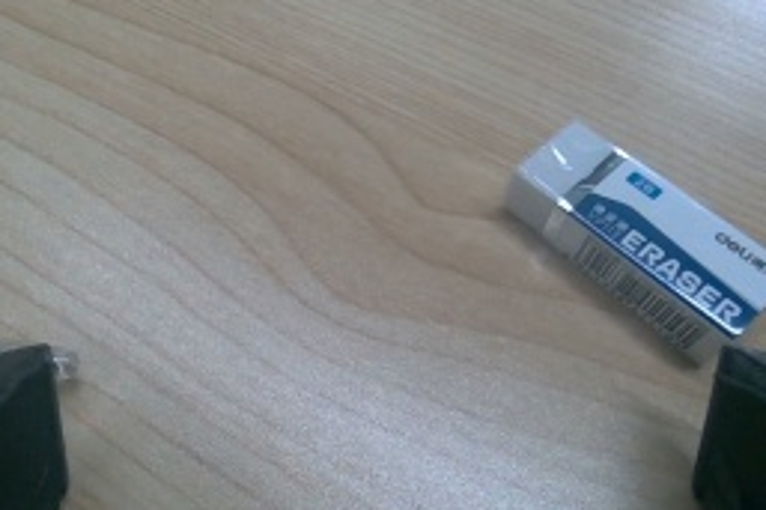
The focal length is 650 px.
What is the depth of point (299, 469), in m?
0.099
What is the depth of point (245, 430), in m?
0.101
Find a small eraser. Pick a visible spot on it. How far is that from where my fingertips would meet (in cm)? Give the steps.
Where the fingertips would meet: pixel (371, 368), depth ≈ 11.2 cm
Small eraser: pixel (695, 278), depth ≈ 10.1 cm
Ahead = object depth - fingertip depth = 10.1 - 11.2 = -1.1 cm
Right of the fingertips ≈ 5.0 cm
Down from the fingertips ≈ -1.5 cm
Total distance = sqrt(ahead^2 + right^2 + down^2) = sqrt((-1.1)^2 + 5.0^2 + (-1.5)^2) = 5.3 cm
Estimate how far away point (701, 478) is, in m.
0.093
